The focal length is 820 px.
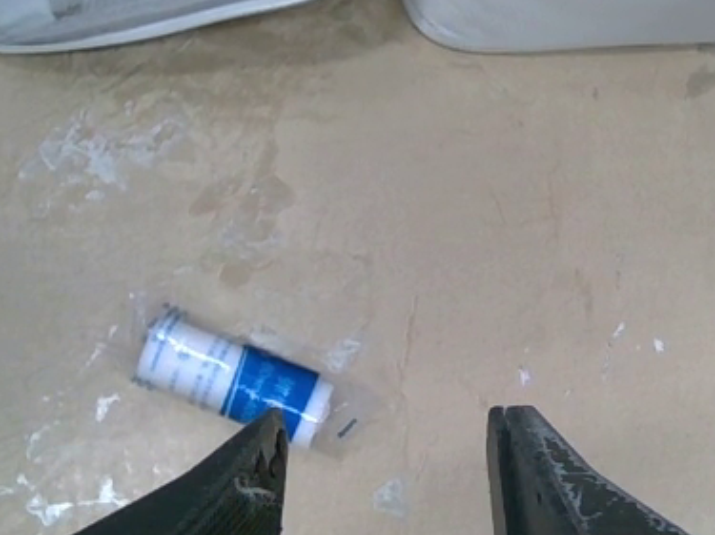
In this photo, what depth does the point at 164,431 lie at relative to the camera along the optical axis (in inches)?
14.72

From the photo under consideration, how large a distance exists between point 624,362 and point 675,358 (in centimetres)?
2.7

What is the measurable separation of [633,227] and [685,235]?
2.8cm

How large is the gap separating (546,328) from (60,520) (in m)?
0.235

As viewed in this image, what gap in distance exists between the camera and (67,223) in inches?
15.55

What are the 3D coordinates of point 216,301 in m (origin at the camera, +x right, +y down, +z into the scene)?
(-0.064, 0.016, 0.390)

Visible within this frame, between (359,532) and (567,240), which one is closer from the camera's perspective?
(359,532)

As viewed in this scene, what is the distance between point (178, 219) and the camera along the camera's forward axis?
39.8cm

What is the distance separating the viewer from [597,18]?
0.401m

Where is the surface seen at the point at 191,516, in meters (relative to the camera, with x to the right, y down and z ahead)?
(-0.018, 0.028, 0.094)

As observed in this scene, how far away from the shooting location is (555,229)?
40.8cm

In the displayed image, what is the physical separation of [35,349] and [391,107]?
203mm

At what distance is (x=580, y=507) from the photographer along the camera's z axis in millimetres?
94

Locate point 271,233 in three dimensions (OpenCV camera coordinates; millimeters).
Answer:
(-40, -16, 399)

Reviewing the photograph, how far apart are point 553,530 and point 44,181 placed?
0.359 meters

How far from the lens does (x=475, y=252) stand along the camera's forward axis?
402 millimetres

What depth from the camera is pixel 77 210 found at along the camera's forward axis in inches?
15.62

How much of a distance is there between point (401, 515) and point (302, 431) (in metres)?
0.063

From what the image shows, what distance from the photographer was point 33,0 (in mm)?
388

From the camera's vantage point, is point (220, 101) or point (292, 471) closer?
point (292, 471)
